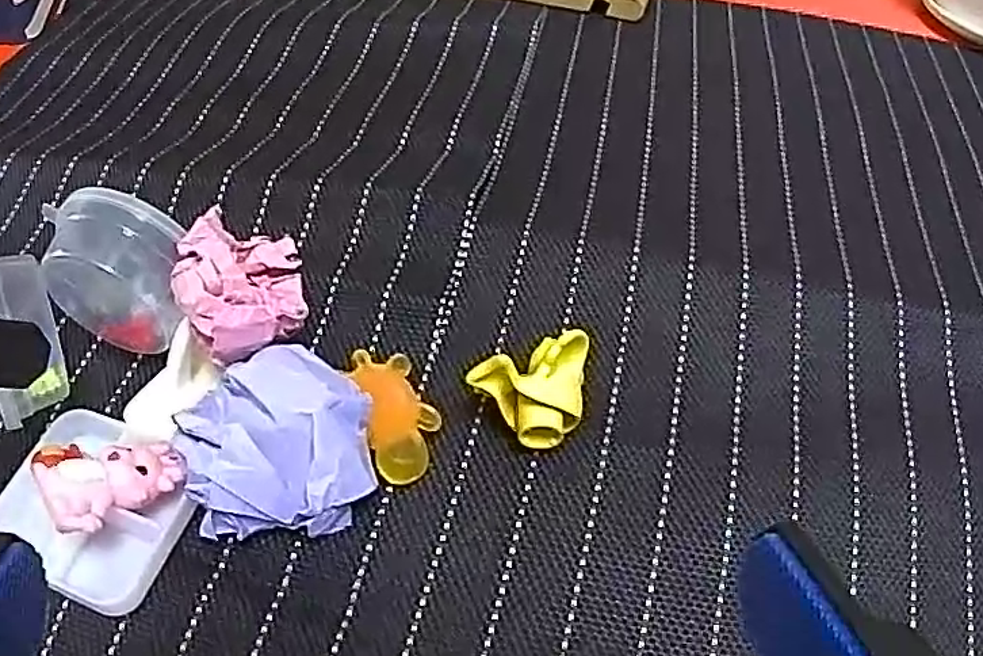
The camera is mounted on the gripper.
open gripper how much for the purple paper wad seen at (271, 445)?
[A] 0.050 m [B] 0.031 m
A

